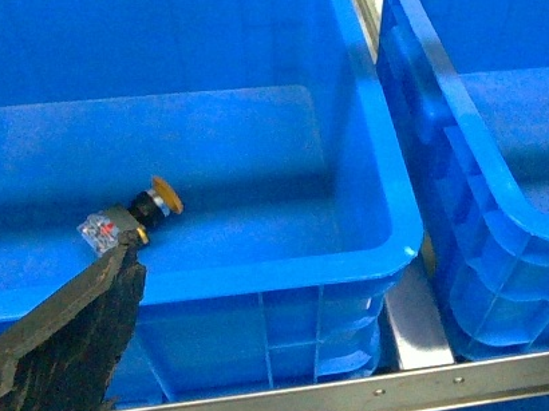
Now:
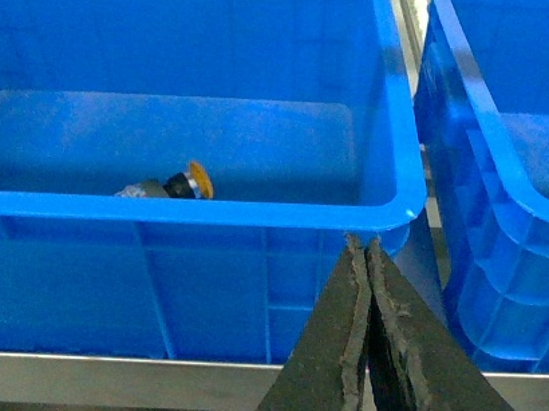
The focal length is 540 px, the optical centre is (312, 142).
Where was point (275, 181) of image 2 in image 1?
[243, 181]
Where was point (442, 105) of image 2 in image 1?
[414, 99]
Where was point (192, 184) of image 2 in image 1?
[158, 201]
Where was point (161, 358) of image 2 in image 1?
[160, 401]
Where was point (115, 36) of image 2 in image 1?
[44, 44]
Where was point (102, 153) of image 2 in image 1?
[52, 174]
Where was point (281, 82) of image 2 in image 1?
[234, 70]
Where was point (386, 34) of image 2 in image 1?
[347, 28]
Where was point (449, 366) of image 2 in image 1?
on the gripper
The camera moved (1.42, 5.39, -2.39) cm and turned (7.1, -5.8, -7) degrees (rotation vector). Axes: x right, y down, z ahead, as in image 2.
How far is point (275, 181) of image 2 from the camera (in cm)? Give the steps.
Same point in image 1: (243, 181)
Lens distortion: small
Corrected for the turn = (243, 181) rotated by (-7.1, 5.8, 7) degrees = (289, 243)
Disparity in y = 243 − 181 = 62 px
Pixels from centre = 243 − 142 = 101 px
Depth = (focal length × move down − pixels from centre × move ahead) ÷ disparity = (540 × 5.39 − 101 × (-2.39)) ÷ 62 = (2910.6 − (-241.39)) ÷ 62 = 3151.99 ÷ 62 = 50.8 cm
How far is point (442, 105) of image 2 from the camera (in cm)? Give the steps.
Same point in image 1: (414, 99)
Lens distortion: small
Corrected for the turn = (414, 99) rotated by (-7.1, 5.8, 7) degrees = (472, 182)
Disparity in y = 182 − 105 = 77 px
Pixels from centre = 182 − 142 = 40 px
Depth = (focal length × move down − pixels from centre × move ahead) ÷ disparity = (540 × 5.39 − 40 × (-2.39)) ÷ 77 = (2910.6 − (-95.6)) ÷ 77 = 3006.2 ÷ 77 = 39.0 cm
